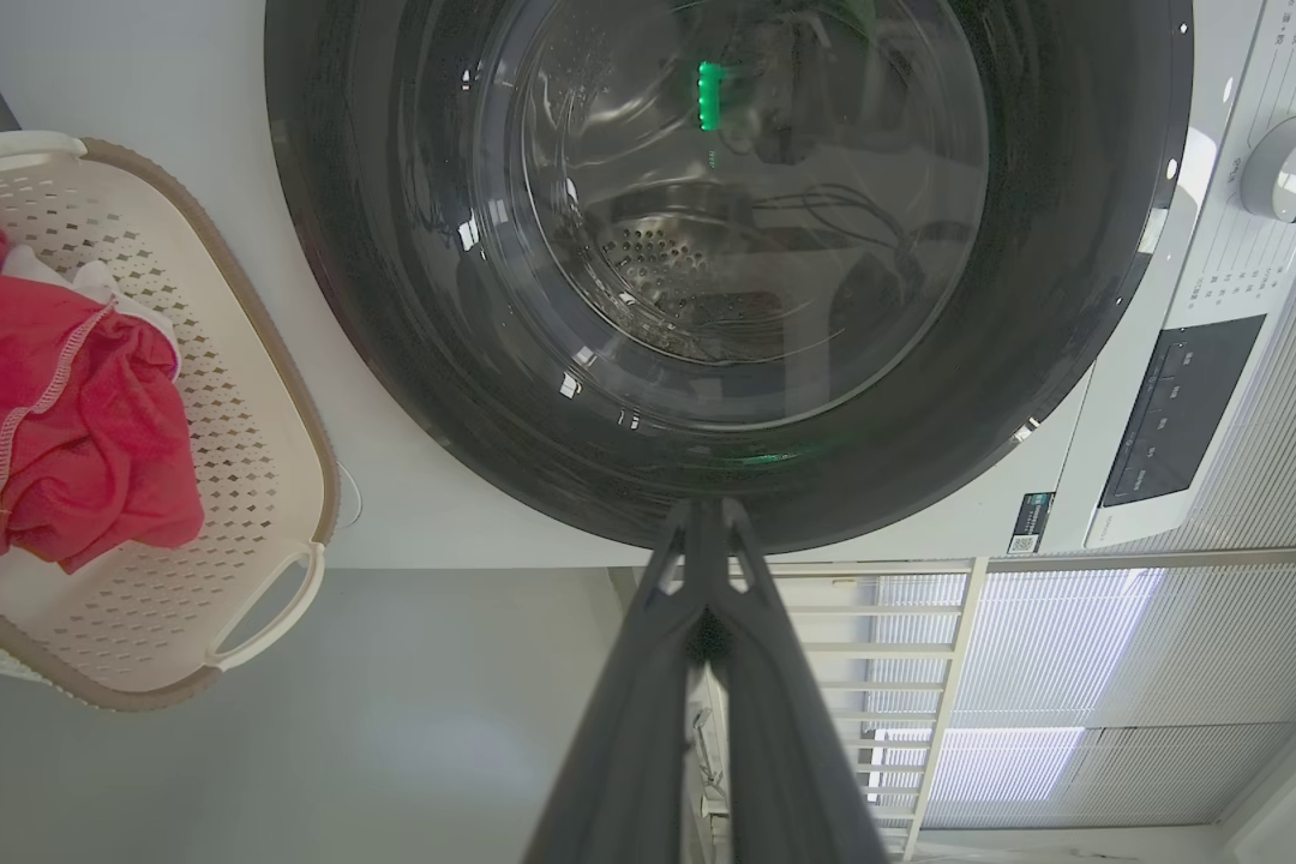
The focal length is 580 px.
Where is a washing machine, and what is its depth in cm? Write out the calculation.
Pixel: (749, 247)
Edges: (318, 282), (1289, 282)
Apparent span = 1289 - 318 = 971 px
Actual span ≈ 63.2 cm
Distance = focal length × actual span / apparent span = 580 × 63.2 / 971 = 37.8 cm
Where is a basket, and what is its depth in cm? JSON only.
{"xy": [109, 631], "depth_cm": 36.4}
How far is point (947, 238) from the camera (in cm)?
35.3
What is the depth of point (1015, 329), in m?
0.354
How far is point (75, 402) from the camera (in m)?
0.313
